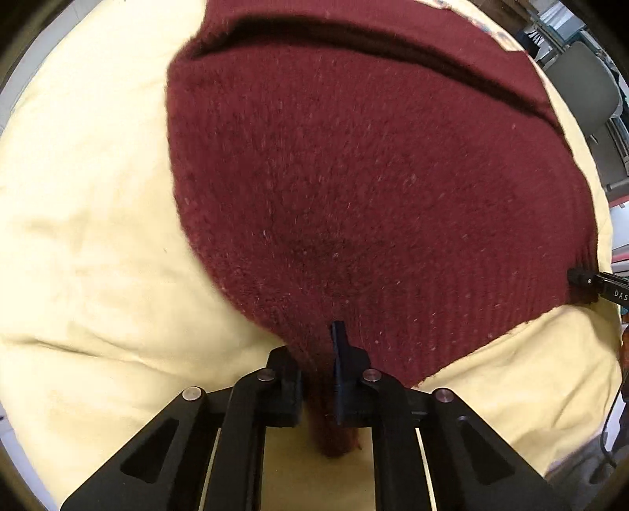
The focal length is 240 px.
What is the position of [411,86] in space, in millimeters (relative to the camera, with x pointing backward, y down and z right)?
(-141, -140, 73)

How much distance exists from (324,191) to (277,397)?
9.5 centimetres

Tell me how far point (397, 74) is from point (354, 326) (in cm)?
18.8

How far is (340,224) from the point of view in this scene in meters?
0.119

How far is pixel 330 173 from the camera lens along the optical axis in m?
0.120

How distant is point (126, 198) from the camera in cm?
10.5

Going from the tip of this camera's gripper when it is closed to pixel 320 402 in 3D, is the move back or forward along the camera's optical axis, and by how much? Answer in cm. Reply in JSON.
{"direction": "back", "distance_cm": 3.9}

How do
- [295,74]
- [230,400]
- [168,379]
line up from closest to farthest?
[230,400] → [168,379] → [295,74]

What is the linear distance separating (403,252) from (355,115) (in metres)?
0.088

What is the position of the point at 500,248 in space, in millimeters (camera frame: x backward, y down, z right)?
(-135, -13, 128)

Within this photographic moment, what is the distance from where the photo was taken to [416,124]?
136 mm

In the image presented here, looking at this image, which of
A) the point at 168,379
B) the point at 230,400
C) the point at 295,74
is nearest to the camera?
the point at 230,400

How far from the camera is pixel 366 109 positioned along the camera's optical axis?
0.129 m

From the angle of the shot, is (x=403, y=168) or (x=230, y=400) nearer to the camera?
(x=230, y=400)

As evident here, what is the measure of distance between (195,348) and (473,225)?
0.176 m

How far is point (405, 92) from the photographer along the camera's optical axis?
0.455ft

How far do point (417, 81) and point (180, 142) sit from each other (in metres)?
0.182

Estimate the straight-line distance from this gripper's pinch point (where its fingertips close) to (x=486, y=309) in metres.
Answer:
0.112

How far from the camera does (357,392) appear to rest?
72 mm

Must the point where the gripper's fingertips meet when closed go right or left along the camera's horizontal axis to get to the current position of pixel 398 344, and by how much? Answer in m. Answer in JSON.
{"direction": "right", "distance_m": 0.043}

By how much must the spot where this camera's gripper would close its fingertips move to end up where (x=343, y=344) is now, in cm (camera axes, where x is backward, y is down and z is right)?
(3.6, -0.3, 1.1)

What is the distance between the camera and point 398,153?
0.129 m

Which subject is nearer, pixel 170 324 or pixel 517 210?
pixel 170 324

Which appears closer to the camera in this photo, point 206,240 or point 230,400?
point 230,400

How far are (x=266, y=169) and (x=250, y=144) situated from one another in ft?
0.061

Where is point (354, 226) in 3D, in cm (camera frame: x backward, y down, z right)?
(-12.0, -2.0, 1.9)

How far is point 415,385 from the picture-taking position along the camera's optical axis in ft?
0.405
